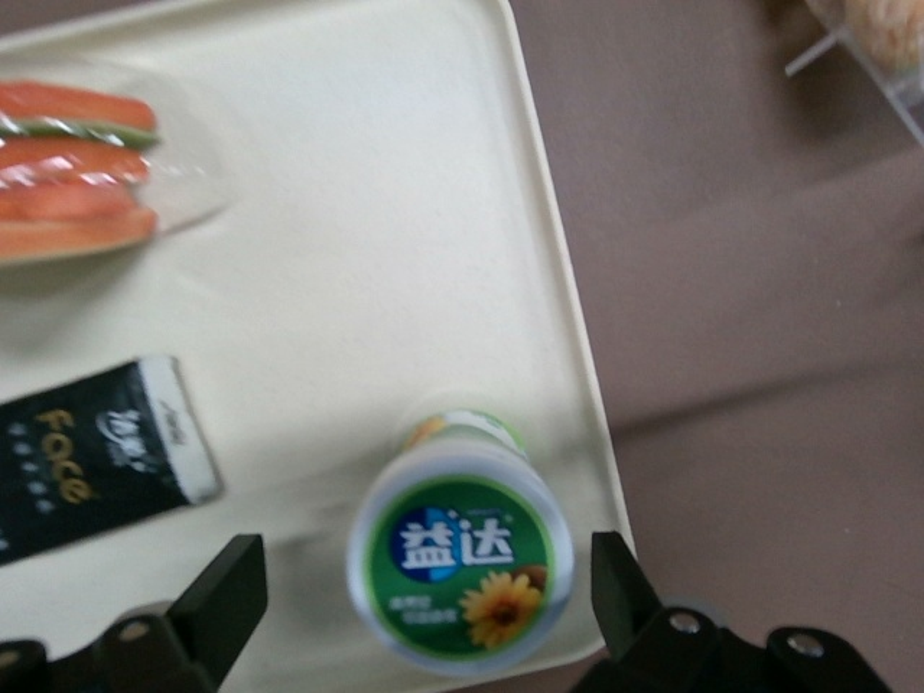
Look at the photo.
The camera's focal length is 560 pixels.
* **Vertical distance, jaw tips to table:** 0.06 m.
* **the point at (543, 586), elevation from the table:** 0.08 m.
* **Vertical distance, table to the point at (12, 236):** 0.05 m.
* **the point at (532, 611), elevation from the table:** 0.08 m.
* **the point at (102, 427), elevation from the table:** 0.03 m.
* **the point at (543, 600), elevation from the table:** 0.08 m.
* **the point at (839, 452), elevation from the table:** 0.00 m.
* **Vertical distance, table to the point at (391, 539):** 0.08 m.
